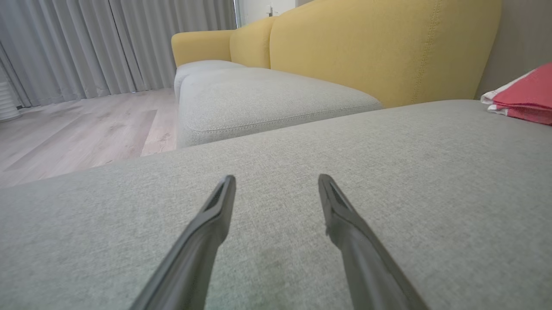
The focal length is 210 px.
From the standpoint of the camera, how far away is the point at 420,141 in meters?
0.21

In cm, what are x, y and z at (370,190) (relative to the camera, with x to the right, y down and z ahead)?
(6.6, 1.9, 14.7)

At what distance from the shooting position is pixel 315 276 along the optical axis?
96 millimetres

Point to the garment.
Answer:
[524, 97]

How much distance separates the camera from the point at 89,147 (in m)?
1.23

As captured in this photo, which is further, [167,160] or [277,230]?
[167,160]

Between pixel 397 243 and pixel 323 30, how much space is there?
95.1cm

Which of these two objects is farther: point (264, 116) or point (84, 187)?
point (264, 116)

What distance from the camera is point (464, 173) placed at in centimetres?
15.9

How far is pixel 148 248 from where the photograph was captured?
11.5cm

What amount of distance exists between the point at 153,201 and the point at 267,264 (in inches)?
3.99

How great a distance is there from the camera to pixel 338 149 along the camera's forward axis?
207 mm

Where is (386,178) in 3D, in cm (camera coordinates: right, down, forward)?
(8.3, 1.0, 15.9)

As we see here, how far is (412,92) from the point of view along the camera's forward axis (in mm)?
577

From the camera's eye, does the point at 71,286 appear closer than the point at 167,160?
Yes

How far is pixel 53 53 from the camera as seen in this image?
7.926ft

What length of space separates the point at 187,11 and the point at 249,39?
5.919 ft

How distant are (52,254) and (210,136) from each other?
0.34 meters

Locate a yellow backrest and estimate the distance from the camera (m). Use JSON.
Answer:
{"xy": [379, 47], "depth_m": 0.618}
